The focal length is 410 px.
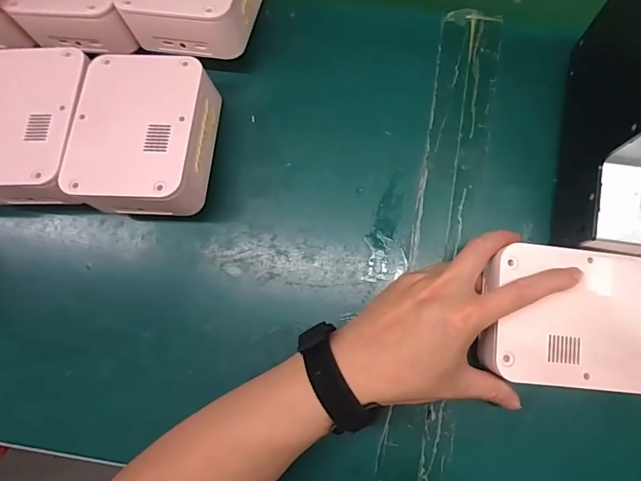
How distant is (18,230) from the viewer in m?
0.423

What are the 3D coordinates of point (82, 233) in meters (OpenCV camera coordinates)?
(-0.212, -0.006, 0.406)

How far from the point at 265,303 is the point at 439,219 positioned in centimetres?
17.0

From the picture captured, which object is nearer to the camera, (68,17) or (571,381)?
(571,381)

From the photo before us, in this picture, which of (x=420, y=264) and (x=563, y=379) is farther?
(x=420, y=264)

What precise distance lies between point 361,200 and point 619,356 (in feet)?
0.769

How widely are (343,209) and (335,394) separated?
166 millimetres

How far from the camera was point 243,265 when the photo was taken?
0.376 metres

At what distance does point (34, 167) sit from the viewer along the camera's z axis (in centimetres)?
35.3

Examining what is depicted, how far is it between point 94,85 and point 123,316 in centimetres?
19.9

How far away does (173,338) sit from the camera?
0.389 meters

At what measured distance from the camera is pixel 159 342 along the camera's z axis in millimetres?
391

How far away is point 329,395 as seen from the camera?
0.258 metres

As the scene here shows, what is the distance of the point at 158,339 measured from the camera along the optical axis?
39.0cm

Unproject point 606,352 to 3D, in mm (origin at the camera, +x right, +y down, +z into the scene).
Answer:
(204, 80, 265)

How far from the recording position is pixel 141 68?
36.3cm

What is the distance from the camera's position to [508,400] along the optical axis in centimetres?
28.2

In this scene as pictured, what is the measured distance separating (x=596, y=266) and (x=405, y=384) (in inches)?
6.46

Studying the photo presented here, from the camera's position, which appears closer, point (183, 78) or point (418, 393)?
point (418, 393)

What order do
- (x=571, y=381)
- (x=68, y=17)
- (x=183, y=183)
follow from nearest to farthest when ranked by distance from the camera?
(x=571, y=381), (x=183, y=183), (x=68, y=17)

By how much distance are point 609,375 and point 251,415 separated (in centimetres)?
24.9

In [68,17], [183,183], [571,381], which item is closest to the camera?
[571,381]

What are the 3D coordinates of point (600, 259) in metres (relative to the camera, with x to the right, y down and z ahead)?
(0.204, 0.014, 0.273)
